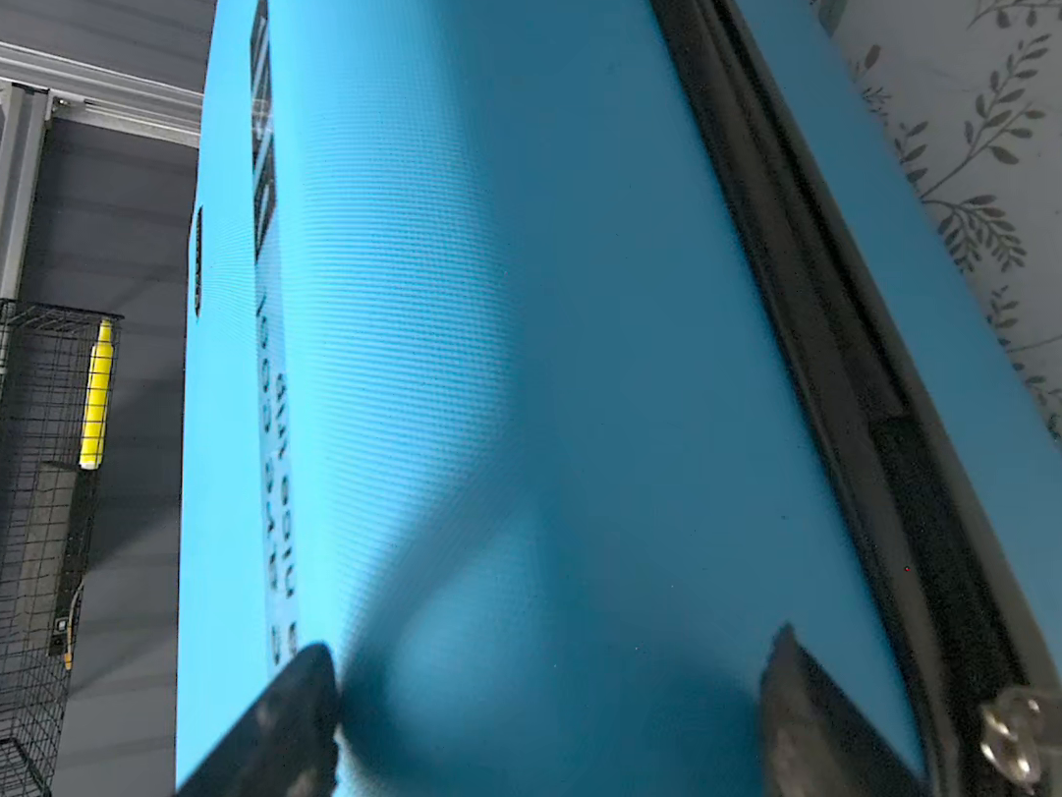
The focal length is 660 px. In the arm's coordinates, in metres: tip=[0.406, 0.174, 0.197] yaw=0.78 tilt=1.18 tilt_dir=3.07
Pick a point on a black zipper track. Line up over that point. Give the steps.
Black zipper track: pixel (965, 673)
Spot straight below the gripper: (548, 682)
Error right in the image ≈ 0.019 m
Error up in the image ≈ -0.003 m
Image right, in the arm's axes = (cos(yaw), sin(yaw)) = (cos(0.78), sin(0.78)) = (0.711, 0.703)
Image up, in the arm's axes = (-sin(yaw), cos(yaw)) = (-0.703, 0.711)
Move = error right · image right + error up · image up = 0.019 · (0.711, 0.703) + (-0.003) · (-0.703, 0.711) = (0.016, 0.011) m
Goal = tip + move = (0.406, 0.174) + (0.016, 0.011) = (0.422, 0.185) m
Distance to move = √(0.016² + 0.011²) = 0.019 m
Lined up already (within 0.02 m)? 0.019 < 0.02, so yes
